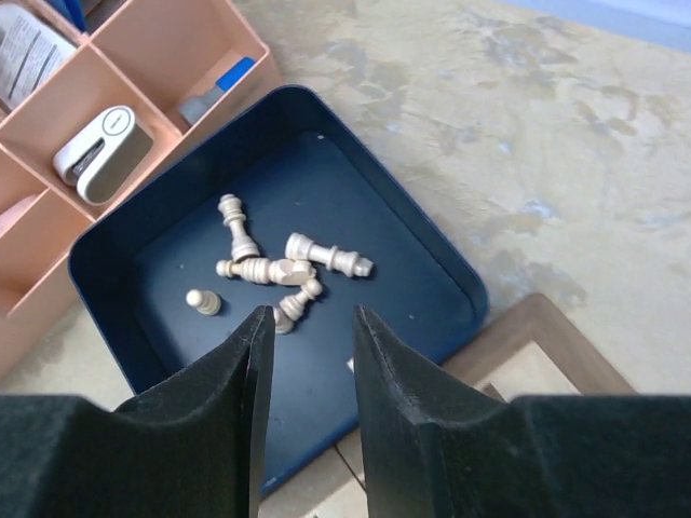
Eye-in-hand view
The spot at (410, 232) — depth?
30.8 cm.
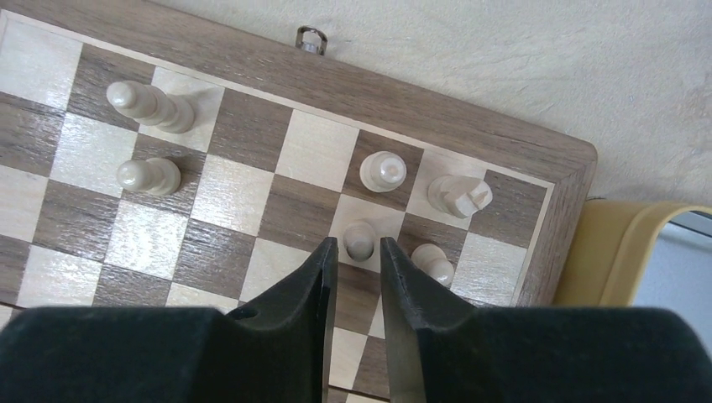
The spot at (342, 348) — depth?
16.9 cm.
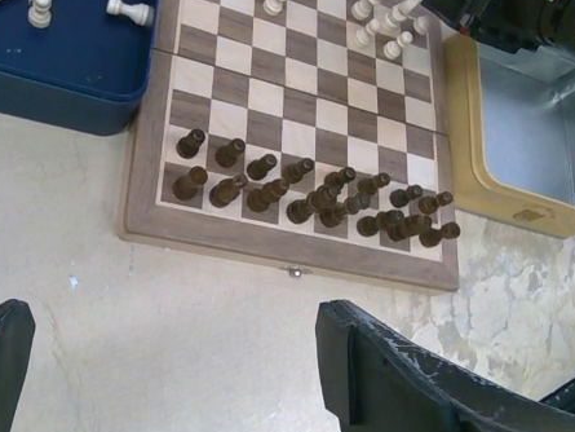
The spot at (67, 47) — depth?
39.8 cm.
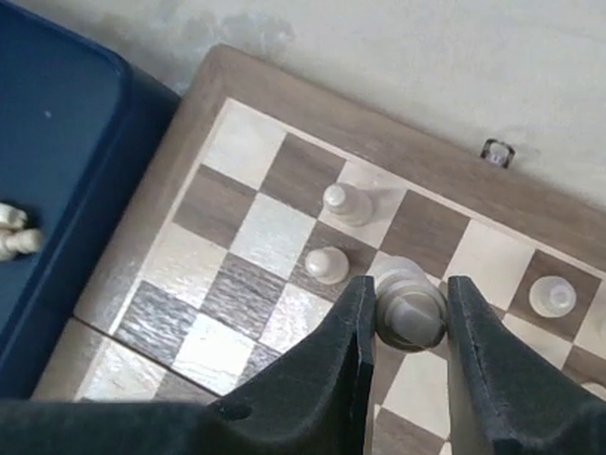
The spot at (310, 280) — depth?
28.8 cm.
